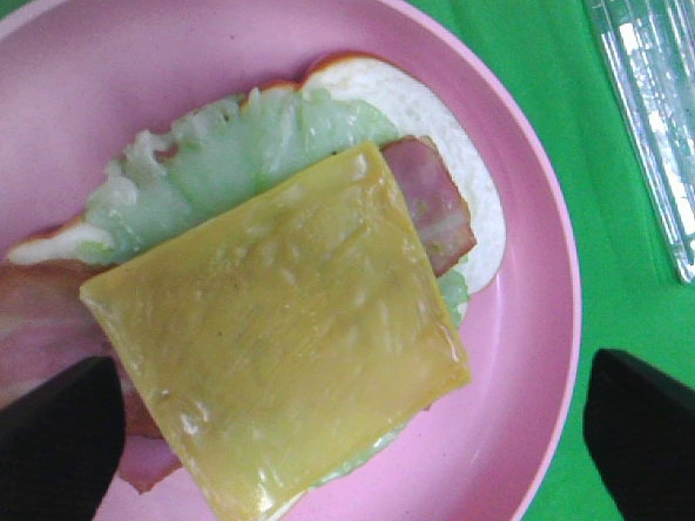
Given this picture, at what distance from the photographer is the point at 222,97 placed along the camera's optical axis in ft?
0.592

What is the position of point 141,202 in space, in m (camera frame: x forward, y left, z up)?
(0.157, 0.055, 0.016)

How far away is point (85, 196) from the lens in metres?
0.168

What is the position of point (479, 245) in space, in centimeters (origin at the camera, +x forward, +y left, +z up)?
(19.3, -4.4, 0.5)

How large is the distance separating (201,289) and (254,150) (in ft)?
0.137

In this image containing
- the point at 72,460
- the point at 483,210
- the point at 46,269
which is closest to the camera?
the point at 72,460

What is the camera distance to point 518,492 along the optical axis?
7.90 inches

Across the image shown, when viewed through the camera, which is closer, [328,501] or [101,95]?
[101,95]

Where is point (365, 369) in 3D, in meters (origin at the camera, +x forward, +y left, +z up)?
(0.167, -0.005, -0.031)

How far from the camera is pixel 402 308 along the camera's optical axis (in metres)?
0.168

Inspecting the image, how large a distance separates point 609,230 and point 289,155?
0.495 ft

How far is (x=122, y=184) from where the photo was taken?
0.155 m

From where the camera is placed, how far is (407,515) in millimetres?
206

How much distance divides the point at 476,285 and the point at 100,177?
12.3 cm

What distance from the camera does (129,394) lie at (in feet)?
0.498

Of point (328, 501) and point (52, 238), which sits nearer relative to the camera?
point (52, 238)

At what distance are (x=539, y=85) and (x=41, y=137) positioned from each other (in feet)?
0.579

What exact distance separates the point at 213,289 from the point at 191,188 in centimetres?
3.0

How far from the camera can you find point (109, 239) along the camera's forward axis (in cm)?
15.6

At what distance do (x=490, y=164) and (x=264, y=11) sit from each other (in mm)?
89

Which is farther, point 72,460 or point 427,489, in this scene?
point 427,489

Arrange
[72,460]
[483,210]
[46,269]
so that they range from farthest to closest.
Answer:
1. [483,210]
2. [46,269]
3. [72,460]

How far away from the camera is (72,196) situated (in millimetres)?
167
